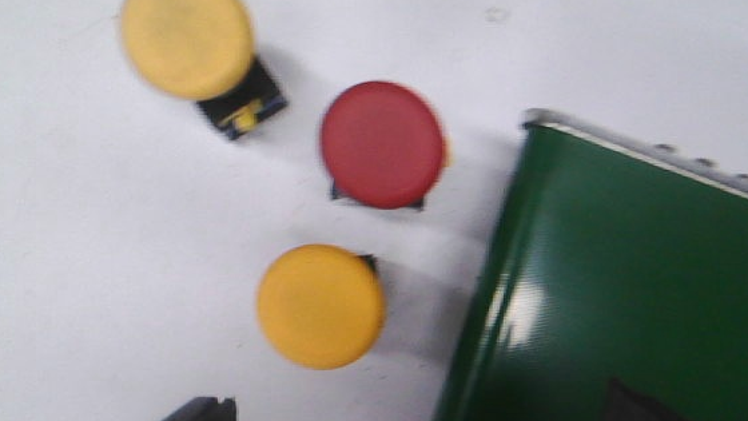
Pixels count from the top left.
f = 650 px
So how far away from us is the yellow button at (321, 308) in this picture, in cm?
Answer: 19
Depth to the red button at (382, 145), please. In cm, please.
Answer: 19
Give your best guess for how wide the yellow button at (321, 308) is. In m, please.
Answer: 0.04
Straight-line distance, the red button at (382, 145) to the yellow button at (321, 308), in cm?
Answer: 5
